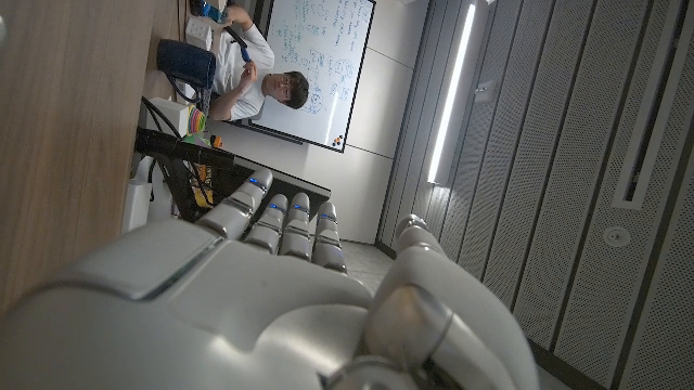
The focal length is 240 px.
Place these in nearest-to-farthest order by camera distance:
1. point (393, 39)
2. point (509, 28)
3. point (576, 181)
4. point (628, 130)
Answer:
point (628, 130) < point (576, 181) < point (509, 28) < point (393, 39)

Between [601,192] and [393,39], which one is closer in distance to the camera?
[601,192]

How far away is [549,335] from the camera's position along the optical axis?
1121mm

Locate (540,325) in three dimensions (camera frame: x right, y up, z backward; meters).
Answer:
(0.957, -0.557, -1.160)

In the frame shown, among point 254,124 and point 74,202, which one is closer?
point 74,202

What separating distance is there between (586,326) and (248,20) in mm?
2161

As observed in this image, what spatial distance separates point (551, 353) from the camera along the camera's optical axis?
3.621ft

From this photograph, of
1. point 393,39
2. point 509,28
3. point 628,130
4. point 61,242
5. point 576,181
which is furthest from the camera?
point 393,39

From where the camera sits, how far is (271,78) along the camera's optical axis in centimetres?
152.2

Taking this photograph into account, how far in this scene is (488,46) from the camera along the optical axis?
1705 millimetres

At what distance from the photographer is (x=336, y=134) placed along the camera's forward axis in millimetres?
2074

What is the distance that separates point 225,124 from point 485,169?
6.401 ft

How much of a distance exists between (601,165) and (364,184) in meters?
1.69

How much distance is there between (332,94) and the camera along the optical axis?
2.01 m

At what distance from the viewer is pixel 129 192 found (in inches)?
17.51

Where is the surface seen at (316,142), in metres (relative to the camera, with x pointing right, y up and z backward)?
(-0.221, 0.455, -2.023)

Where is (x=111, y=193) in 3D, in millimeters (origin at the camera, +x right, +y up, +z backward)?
(-348, 10, -362)

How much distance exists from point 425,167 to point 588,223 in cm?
115.6

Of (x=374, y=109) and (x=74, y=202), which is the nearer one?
(x=74, y=202)

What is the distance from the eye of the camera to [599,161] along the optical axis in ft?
3.46

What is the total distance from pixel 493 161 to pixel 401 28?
1.64 m

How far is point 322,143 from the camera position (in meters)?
2.04

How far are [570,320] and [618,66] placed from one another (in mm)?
1047
